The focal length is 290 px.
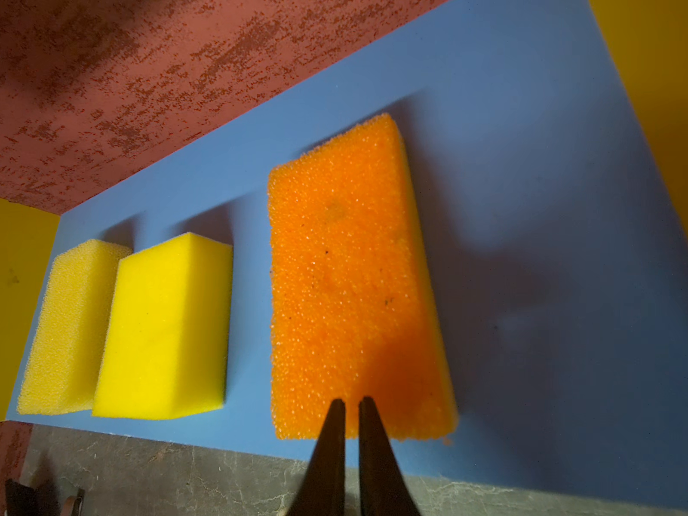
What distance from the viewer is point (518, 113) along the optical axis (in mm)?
117

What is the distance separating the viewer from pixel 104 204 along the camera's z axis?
0.290 m

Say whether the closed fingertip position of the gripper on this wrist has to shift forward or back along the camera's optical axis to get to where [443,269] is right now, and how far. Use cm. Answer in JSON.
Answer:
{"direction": "forward", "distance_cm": 2.2}

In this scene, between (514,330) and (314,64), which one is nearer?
(514,330)

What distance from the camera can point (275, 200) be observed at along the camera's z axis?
0.144 meters

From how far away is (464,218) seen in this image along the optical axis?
118 millimetres

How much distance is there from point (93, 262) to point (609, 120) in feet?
0.999

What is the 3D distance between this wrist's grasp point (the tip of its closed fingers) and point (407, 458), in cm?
3.4

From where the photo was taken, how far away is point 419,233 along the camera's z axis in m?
0.118

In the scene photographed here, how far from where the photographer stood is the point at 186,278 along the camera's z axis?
151 mm

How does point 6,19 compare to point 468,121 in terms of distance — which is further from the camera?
point 6,19

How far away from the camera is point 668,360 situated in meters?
0.082

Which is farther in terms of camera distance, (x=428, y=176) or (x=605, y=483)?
(x=428, y=176)

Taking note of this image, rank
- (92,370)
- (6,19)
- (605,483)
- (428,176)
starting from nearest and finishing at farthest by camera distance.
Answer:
(605,483) → (428,176) → (92,370) → (6,19)

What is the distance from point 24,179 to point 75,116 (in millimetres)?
243

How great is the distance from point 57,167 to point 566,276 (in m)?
0.650

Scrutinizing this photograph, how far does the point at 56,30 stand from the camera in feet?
0.849

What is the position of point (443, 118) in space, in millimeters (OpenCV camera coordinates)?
(46, -61, 133)

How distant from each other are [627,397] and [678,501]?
0.024 metres

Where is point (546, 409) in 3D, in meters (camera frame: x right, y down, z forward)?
(0.064, 0.045, 0.092)

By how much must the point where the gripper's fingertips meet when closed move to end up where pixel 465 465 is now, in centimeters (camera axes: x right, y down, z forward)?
(4.1, 1.8, 0.4)

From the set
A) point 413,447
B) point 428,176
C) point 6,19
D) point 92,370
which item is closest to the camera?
point 413,447

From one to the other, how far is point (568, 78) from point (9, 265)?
474 mm

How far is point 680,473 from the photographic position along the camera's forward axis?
0.251 ft

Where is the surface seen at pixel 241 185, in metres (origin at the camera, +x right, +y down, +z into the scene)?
(-0.068, -0.045, 0.193)

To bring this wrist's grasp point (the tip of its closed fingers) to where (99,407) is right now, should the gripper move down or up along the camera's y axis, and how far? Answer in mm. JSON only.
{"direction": "down", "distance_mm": 26}

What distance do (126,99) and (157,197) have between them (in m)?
0.182
